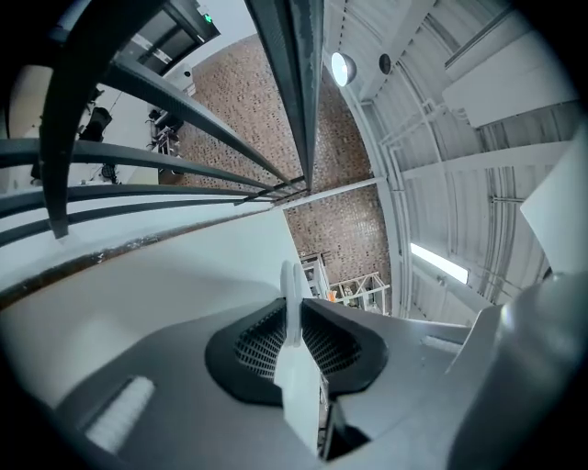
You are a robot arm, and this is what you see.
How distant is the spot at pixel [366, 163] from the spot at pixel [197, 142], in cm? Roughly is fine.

Approximately 389 centimetres.

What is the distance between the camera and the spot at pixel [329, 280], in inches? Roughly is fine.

That's 123 inches.

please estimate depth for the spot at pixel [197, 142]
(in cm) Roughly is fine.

I'd say 263 centimetres.

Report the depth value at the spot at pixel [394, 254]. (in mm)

I'd say 2791 millimetres.

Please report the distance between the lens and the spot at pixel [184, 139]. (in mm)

Somewhere near 2614 millimetres.

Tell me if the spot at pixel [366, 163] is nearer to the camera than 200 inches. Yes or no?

Yes

